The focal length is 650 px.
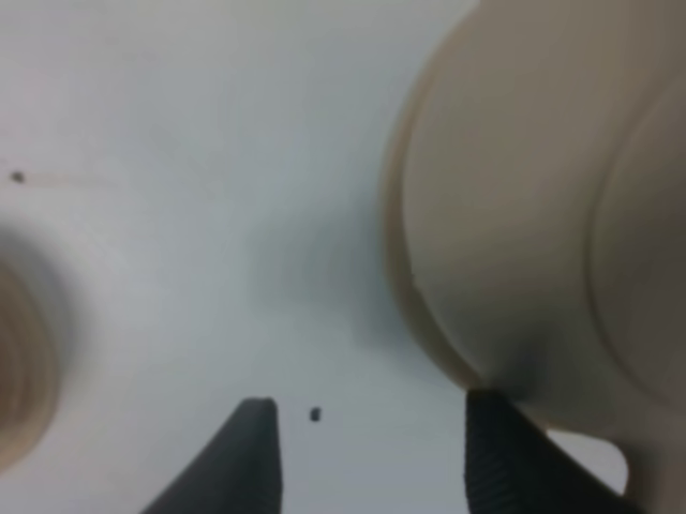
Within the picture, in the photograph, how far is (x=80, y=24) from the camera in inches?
6.08

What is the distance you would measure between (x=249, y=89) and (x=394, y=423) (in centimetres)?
9.3

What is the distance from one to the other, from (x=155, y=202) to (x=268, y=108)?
0.120ft

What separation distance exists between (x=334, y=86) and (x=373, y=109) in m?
0.01

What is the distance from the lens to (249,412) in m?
0.11

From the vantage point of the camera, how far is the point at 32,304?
0.17 meters

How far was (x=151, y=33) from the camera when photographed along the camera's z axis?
15.4 centimetres

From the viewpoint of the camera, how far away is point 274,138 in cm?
15.9

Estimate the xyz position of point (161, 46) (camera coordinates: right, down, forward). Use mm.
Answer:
(-43, -50, 155)

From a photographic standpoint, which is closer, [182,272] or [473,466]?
[473,466]

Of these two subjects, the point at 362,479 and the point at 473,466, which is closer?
the point at 473,466

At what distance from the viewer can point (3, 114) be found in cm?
15.9

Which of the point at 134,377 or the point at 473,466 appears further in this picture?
the point at 134,377

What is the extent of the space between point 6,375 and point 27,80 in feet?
0.23

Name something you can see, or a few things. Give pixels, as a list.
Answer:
- saucer (482, 214)

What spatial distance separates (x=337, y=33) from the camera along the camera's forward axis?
0.15 m

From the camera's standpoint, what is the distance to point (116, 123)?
0.16 m

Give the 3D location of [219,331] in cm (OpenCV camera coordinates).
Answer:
(-3.3, 1.9, 17.0)
